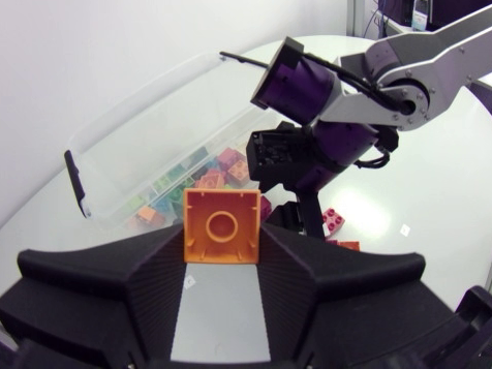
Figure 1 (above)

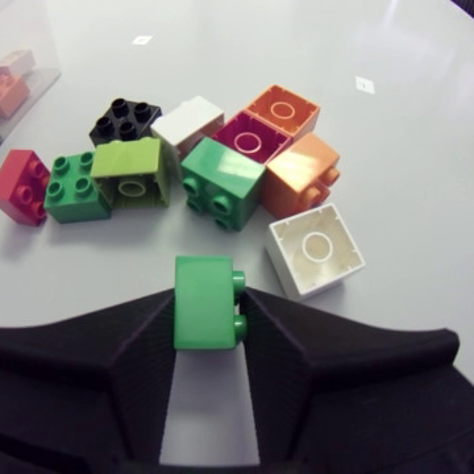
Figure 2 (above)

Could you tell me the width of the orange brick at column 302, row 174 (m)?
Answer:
I'd say 0.027 m.
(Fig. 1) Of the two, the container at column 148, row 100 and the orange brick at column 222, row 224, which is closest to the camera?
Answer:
The orange brick is in front.
